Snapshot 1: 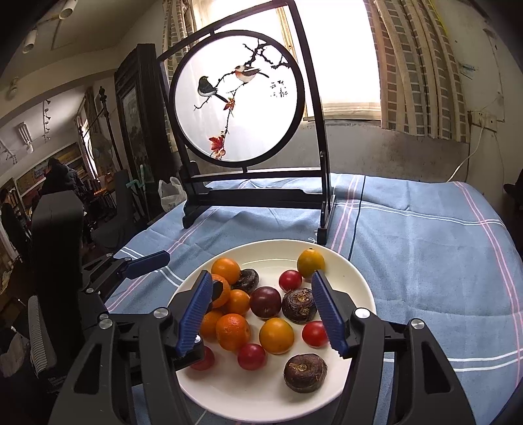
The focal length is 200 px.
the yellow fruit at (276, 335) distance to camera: 17.8 centimetres
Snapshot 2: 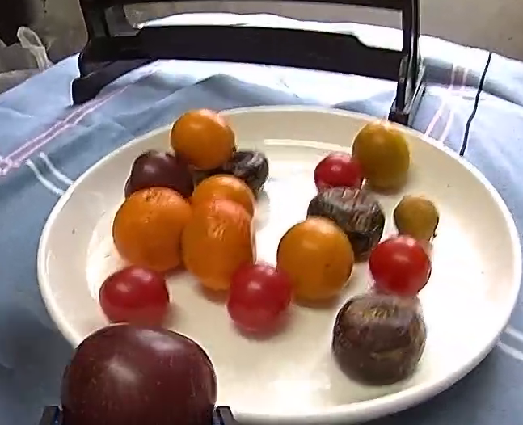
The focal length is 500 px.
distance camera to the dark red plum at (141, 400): 10.0 centimetres
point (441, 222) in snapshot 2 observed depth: 28.9 centimetres
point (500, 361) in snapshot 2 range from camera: 21.6 centimetres
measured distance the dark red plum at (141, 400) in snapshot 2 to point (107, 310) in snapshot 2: 12.3 centimetres
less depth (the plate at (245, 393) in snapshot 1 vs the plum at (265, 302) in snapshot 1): the plate
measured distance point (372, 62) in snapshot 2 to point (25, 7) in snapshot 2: 148.3 centimetres
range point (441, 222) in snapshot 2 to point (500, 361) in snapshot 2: 9.6 centimetres
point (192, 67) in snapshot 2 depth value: 55.5 centimetres
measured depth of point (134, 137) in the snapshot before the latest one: 140.0 centimetres
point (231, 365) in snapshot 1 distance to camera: 18.1 centimetres
